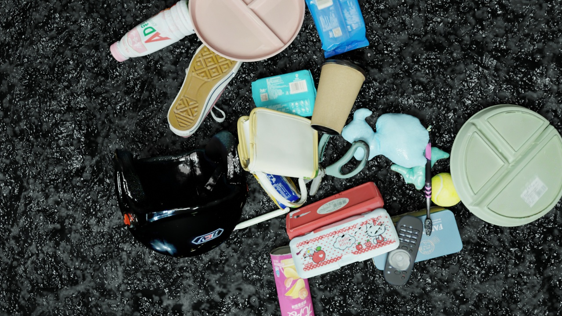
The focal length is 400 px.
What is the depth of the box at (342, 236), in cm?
78.0
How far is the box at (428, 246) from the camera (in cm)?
79.4
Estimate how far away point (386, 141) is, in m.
0.767
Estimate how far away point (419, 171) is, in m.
0.783
